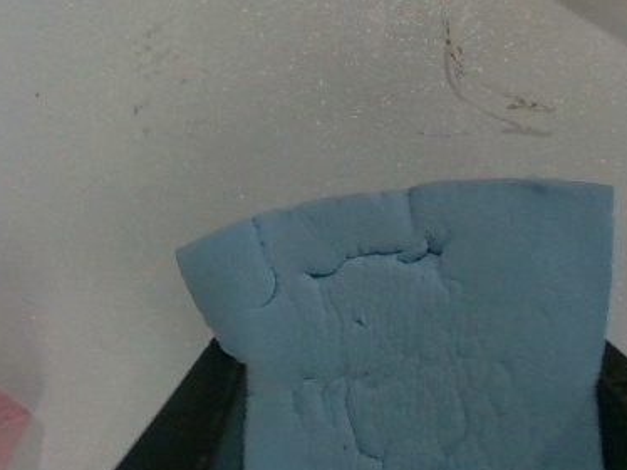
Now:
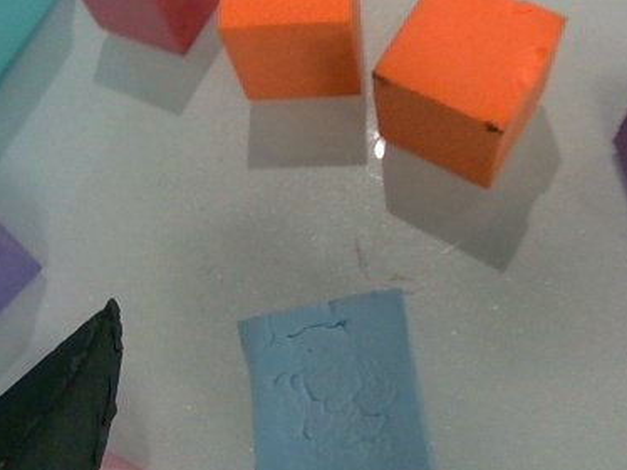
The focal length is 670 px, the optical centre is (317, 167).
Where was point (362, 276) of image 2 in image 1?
[452, 92]
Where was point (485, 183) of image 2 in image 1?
out of view
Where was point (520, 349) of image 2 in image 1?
out of view
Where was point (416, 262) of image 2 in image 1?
[561, 74]
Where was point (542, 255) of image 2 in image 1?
out of view
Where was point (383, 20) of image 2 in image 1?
out of view
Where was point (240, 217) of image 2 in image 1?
out of view
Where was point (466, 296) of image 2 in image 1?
out of view
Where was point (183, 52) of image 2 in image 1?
out of view
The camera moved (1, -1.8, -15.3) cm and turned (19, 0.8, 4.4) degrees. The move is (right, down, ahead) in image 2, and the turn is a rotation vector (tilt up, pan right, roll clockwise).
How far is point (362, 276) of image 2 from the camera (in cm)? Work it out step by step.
In image 1: (452, 92)
Lens distortion: small
Corrected for the turn = (452, 92) rotated by (-19, -0.8, -4.4) degrees = (447, 307)
Disparity in x = 447 - 362 = 85 px
Pixels from centre = 447 - 317 = 130 px
Depth = (focal length * move right - pixels from centre * move ahead) / disparity = (670 * 1 - 130 * (-15.3)) / 85 = (670 - (-1989)) / 85 = 2659 / 85 = 31.3 cm
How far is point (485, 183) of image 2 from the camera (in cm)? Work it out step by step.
In image 1: out of view, so can't triangulate
Depth ≈ 31.6 cm
